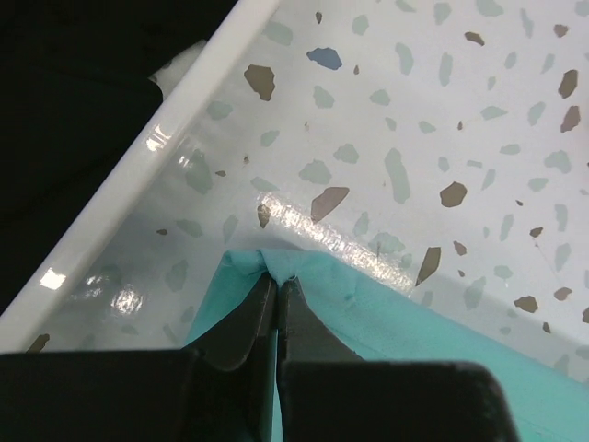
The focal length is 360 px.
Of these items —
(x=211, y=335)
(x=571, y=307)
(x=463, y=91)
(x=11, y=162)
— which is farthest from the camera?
(x=571, y=307)

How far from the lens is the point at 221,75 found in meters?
0.100

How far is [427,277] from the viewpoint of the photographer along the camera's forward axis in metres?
0.215

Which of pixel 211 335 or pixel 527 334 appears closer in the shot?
pixel 211 335

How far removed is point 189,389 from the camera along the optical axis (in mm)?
36

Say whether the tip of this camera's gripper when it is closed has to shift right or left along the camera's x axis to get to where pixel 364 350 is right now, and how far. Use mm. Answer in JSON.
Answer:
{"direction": "right", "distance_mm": 41}

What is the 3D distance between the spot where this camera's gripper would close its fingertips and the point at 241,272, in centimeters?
2.0

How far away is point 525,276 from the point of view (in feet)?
0.758

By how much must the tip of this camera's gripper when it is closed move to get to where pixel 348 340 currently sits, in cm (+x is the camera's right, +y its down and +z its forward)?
(3.2, 3.4, 3.1)

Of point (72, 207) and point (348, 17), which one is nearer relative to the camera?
point (72, 207)

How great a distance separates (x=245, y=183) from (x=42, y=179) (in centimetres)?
9.3

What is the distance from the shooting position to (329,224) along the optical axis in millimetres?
200

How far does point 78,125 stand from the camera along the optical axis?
0.112 m

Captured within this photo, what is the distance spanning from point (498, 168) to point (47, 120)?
23.1cm

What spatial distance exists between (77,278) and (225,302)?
7.5cm

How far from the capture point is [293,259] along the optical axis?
6.45 inches

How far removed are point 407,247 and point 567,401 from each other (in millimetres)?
137

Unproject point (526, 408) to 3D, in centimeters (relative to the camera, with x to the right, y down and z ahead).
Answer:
(13.3, 10.8, 20.8)

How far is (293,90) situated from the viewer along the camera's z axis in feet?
0.630

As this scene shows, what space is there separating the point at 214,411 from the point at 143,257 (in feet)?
0.489

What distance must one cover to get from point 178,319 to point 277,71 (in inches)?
5.49

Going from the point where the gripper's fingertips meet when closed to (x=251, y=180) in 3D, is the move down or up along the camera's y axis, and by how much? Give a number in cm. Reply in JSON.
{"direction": "up", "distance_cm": 4.7}

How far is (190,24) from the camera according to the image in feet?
0.541

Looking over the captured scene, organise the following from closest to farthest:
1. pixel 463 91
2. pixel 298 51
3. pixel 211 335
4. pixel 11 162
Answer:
pixel 211 335 → pixel 11 162 → pixel 298 51 → pixel 463 91

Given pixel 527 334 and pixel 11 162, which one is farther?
pixel 527 334

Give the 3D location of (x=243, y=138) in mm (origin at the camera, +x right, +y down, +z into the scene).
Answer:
(-30, -45, 187)

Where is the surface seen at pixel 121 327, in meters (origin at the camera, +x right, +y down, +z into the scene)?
(-0.089, 0.052, 0.178)
